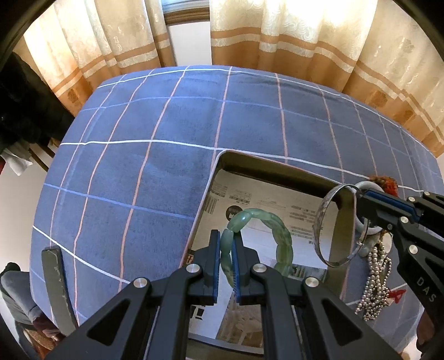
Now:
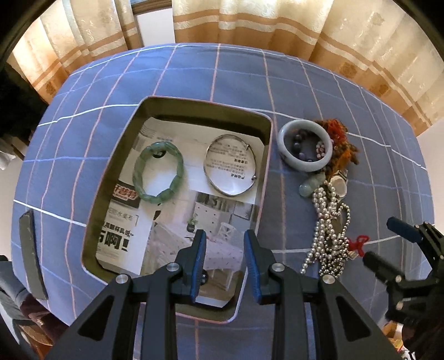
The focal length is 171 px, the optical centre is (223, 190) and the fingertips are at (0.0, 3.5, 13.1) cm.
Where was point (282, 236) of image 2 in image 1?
[343, 293]
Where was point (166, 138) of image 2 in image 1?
[240, 198]
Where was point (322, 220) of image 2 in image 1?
[373, 276]
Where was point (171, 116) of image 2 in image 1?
[241, 168]
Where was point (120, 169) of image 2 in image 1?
[194, 236]
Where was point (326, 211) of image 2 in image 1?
[377, 269]
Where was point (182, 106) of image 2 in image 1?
[260, 163]
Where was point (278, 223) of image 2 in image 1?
[342, 282]
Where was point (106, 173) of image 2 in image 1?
[189, 244]
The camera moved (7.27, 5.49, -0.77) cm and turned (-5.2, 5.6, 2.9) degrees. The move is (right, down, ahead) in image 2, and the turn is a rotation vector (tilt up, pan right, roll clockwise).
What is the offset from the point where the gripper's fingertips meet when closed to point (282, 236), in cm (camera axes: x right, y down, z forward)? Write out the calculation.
Match in image 1: (343, 293)
Lens distortion: too large to triangulate
Depth by eye: about 17.2 cm
Right of the camera: about 6.3 cm
Down from the camera: about 4.9 cm
From the fingertips = (right, down, depth) - fingertips = (6.3, 4.9, 17.2) - (0.0, 3.5, 13.1) = (6.3, 1.4, 4.1) cm
Between the fingers? no
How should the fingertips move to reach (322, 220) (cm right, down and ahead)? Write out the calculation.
Match in image 1: (373, 276)
Lens distortion: too large to triangulate
Depth by eye: about 17.0 cm
Right of the camera: about 11.3 cm
Down from the camera: about 3.4 cm
From the fingertips = (right, down, depth) - fingertips = (11.3, 3.4, 17.0) - (0.0, 3.5, 13.1) = (11.3, -0.1, 3.9) cm
Between the fingers? no
